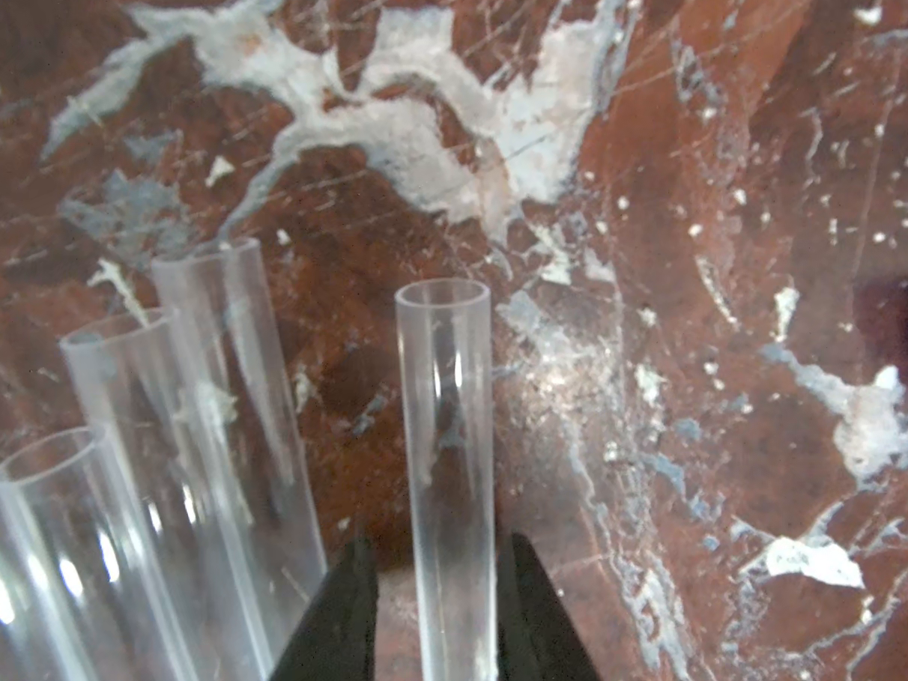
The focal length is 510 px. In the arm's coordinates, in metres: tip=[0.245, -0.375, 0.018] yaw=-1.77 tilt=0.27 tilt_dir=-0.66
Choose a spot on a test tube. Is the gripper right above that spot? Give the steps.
Test tube: at (210, 284)
Where the gripper would land: (433, 549)
Gap right in the image ≈ -0.038 m
Gap up in the image ≈ 0.051 m
Image right, in the arm's axes = (cos(yaw), sin(yaw)) = (cos(-1.77), sin(-1.77)) = (-0.198, -0.980)
Image up, in the arm's axes = (-sin(yaw), cos(yaw)) = (0.980, -0.198)
Move = gap right × image right + gap up × image up = -0.038 × (-0.198, -0.980) + 0.051 × (0.980, -0.198) = (0.058, 0.027) m
Target = tip + move = (0.245, -0.375) + (0.058, 0.027) = (0.303, -0.348) m
Distance to move = √(0.058² + 0.027²) = 0.064 m
Lined up (within 0.02 m)? 0.064 ≥ 0.02, so no
